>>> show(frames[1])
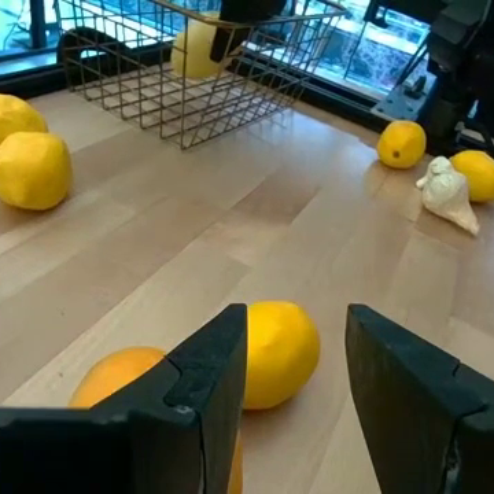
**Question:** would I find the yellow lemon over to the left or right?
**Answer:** right

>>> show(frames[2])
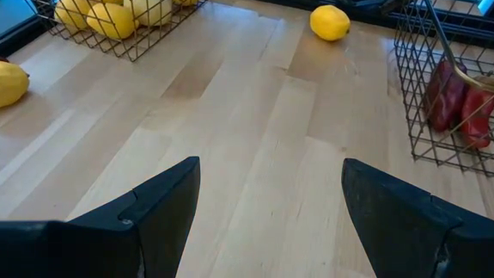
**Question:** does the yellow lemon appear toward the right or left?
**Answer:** right

